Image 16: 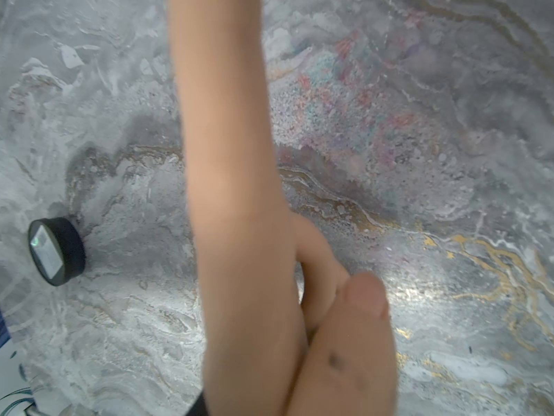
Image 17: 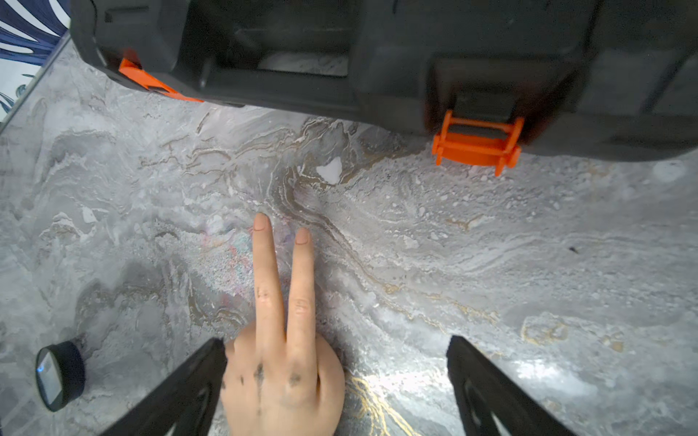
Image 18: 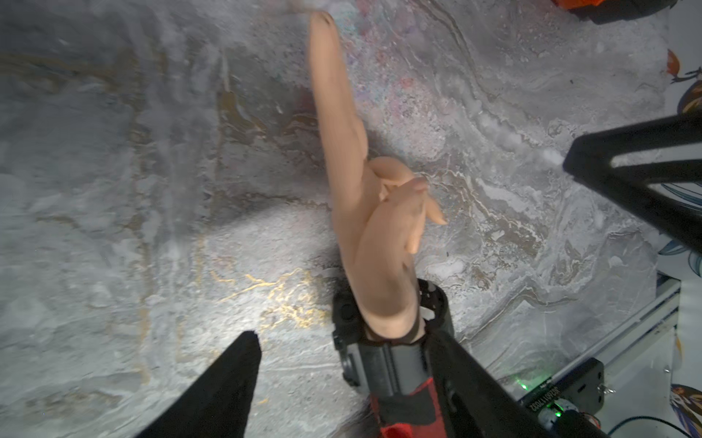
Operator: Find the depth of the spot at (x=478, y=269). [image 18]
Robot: approximately 225 millimetres
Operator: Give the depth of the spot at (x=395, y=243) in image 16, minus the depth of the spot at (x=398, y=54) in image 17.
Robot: 56 millimetres
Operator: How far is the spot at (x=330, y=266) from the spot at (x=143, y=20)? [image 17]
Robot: approximately 194 millimetres
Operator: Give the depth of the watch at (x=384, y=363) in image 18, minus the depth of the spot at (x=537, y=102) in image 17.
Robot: 35 millimetres
